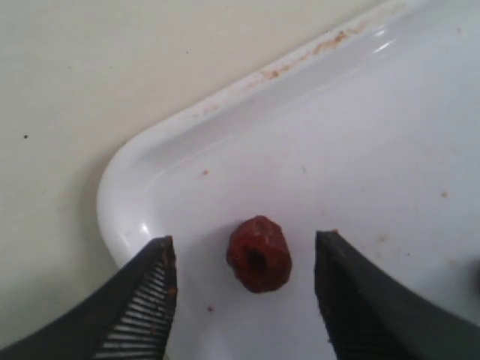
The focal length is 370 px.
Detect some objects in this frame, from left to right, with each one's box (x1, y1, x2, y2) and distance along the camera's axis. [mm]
1. white tray: [98, 0, 480, 360]; 146 mm
2. dark red ball: [226, 215, 292, 293]; 131 mm

